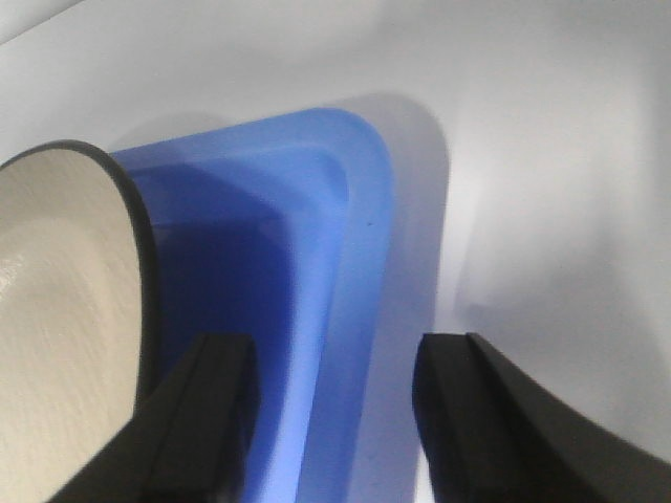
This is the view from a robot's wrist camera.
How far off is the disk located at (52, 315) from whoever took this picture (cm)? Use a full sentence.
The disk located at (52, 315) is at a depth of 21.4 centimeters.
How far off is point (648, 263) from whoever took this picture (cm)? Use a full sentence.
Point (648, 263) is at a depth of 13.6 centimeters.
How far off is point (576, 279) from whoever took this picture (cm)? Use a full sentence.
Point (576, 279) is at a depth of 14.5 centimeters.
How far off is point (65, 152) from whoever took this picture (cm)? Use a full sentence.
Point (65, 152) is at a depth of 19.6 centimeters.
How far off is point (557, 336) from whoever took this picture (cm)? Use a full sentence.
Point (557, 336) is at a depth of 14.2 centimeters.
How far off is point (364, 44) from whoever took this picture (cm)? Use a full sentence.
Point (364, 44) is at a depth of 22.0 centimeters.
